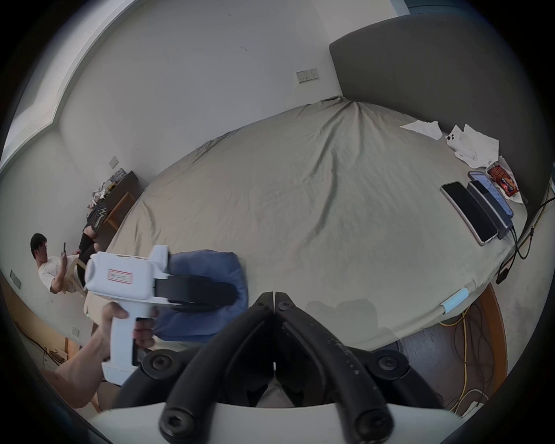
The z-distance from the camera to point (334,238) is 26.3 centimetres.
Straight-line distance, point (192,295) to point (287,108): 145.9 centimetres.
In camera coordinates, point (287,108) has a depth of 117.2 centimetres.
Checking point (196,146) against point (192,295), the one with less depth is point (192,295).
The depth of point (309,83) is 101.5 centimetres.
